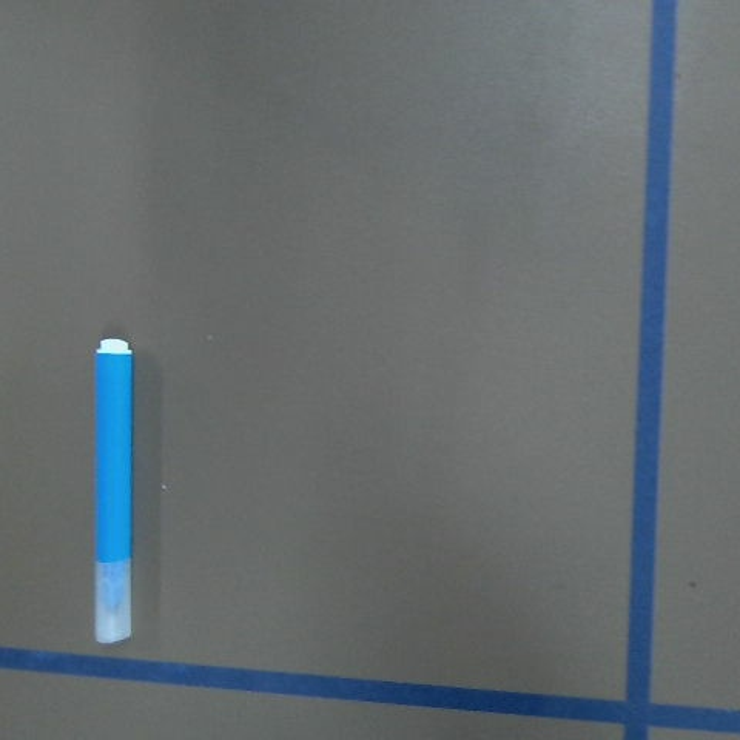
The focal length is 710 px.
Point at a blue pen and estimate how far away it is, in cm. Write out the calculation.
Pixel: (113, 358)
Endpoints: (114, 339), (114, 642)
Span in the image = 642 - 339 = 303 px
Physical span ≈ 14.2 cm
Depth = focal length × physical span / span in the image = 710 × 14.2 / 303 = 33.3 cm
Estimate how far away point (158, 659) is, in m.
0.333
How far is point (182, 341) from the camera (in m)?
0.329
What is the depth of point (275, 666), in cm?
32.7
